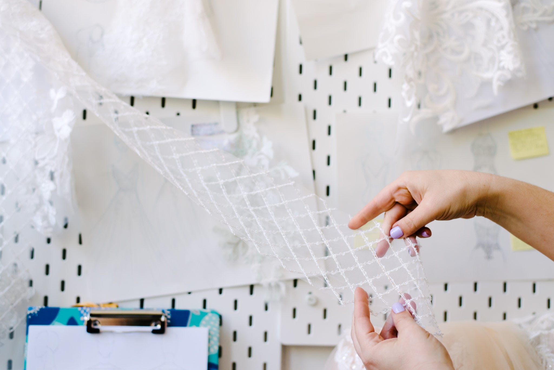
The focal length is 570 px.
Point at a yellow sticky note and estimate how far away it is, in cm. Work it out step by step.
Location: (528, 143)
Edge pixels: (510, 144), (547, 141)
Apparent size = √((547 − 510)² + (144 − 141)²) = 37 px
True size ≈ 5.0 cm
Depth = focal length × true size ÷ apparent size = 570 × 5.0 ÷ 37 = 77.0 cm
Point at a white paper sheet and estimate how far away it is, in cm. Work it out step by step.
Location: (167, 217)
Edge pixels: (83, 242), (309, 176)
Apparent size = √((309 − 83)² + (242 − 176)²) = 235 px
True size ≈ 30.3 cm
Depth = focal length × true size ÷ apparent size = 570 × 30.3 ÷ 235 = 73.5 cm
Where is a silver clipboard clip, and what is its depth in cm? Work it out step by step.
Location: (125, 320)
Edge pixels: (85, 320), (167, 321)
Apparent size = √((167 − 85)² + (321 − 320)²) = 82 px
True size ≈ 10.0 cm
Depth = focal length × true size ÷ apparent size = 570 × 10.0 ÷ 82 = 69.5 cm
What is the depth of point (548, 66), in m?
0.73
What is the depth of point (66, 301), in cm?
73.4
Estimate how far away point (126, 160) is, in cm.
74.2
